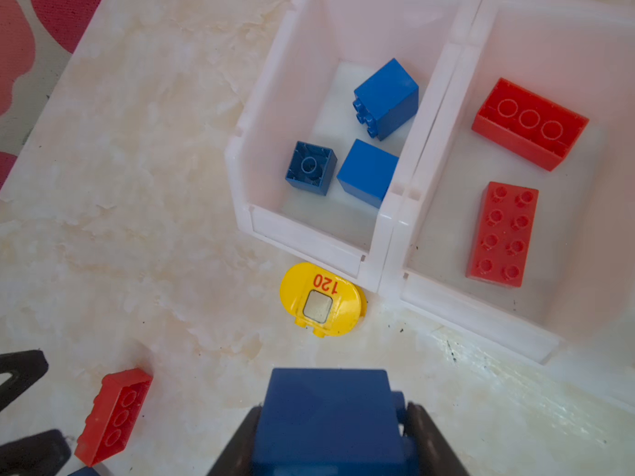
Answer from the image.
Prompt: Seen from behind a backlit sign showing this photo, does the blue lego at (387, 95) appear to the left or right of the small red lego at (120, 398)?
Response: left

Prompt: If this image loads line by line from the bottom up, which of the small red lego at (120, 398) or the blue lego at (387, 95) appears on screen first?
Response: the small red lego

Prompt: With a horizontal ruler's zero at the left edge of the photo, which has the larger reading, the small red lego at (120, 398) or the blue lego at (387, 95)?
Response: the blue lego

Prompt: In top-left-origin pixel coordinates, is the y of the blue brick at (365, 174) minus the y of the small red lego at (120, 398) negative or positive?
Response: negative

